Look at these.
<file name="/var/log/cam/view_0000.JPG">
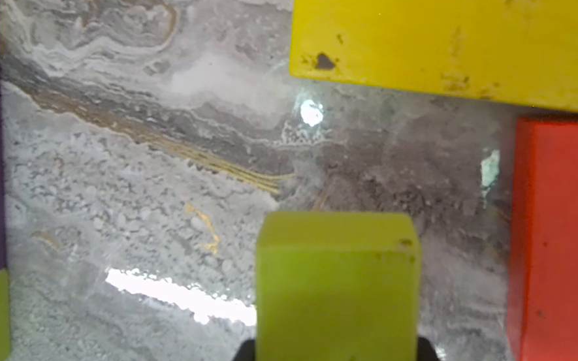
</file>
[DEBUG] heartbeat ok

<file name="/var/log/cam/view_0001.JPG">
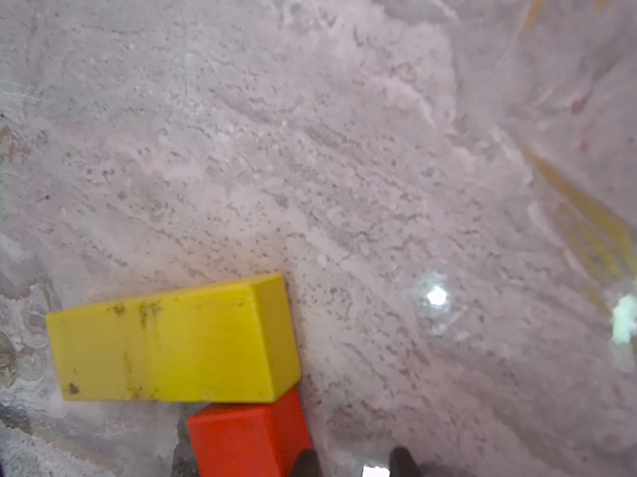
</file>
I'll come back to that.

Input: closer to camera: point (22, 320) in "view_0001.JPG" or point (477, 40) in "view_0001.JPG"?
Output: That would be point (477, 40) in "view_0001.JPG".
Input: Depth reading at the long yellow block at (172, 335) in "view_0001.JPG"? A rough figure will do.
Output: Roughly 4 inches from the viewpoint.
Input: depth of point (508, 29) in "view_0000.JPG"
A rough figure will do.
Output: I'd say 4 inches.
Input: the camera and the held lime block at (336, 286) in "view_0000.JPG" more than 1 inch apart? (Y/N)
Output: Y
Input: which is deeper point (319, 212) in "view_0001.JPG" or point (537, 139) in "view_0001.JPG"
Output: Point (319, 212) in "view_0001.JPG" is the more distant one.
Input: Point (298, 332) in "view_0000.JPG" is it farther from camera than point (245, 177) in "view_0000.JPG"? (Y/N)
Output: N
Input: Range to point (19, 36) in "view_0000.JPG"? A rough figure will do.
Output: 5 inches.
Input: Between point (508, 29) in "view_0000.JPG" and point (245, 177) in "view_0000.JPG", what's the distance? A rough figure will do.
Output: Approximately 3 inches.
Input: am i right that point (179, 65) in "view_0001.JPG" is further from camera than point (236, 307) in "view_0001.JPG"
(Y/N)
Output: Y
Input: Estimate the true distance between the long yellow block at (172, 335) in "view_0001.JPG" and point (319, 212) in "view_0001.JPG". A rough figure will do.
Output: approx 2 inches
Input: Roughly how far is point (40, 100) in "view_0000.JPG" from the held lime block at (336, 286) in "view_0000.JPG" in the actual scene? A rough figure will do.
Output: Looks like 4 inches.
